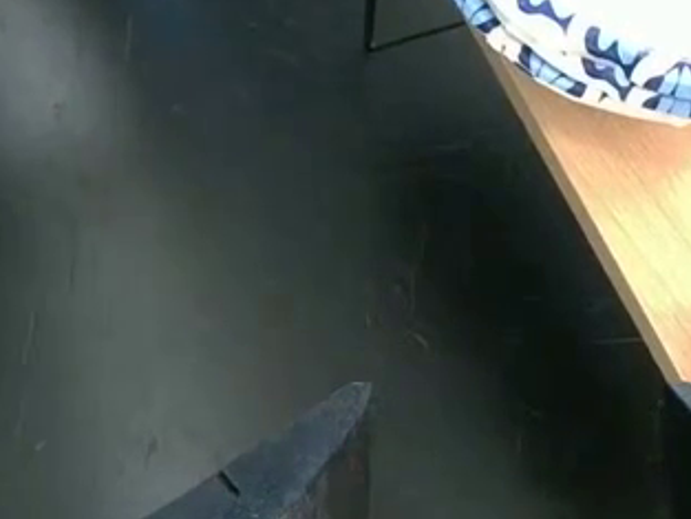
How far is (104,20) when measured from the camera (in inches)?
19.38

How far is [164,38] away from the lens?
488 mm

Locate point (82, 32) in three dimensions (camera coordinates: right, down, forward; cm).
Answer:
(-16.1, -14.1, 48.9)

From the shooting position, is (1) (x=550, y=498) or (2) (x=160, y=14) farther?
(2) (x=160, y=14)

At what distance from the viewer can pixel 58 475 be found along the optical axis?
0.383 metres

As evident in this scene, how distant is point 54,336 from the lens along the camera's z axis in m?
0.412

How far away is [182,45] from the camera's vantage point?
0.486 m

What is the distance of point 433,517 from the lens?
37.0cm

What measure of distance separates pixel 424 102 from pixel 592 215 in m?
0.218

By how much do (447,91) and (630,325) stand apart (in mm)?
193

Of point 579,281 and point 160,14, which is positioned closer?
point 579,281

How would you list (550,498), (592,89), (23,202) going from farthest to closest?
(23,202), (550,498), (592,89)

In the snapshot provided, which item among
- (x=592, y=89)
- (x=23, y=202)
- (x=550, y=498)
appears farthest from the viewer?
(x=23, y=202)

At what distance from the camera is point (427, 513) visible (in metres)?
0.371

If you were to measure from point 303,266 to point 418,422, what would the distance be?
0.370 feet

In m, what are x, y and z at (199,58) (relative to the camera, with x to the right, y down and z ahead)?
(-0.089, -0.126, 0.482)

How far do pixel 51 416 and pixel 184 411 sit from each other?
0.066m

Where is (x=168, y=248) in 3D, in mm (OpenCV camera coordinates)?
(-98, -5, 431)

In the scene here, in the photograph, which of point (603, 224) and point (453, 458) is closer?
point (603, 224)

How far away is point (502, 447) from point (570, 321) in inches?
3.43

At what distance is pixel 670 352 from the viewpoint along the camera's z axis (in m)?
0.252

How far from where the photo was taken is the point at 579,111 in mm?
291
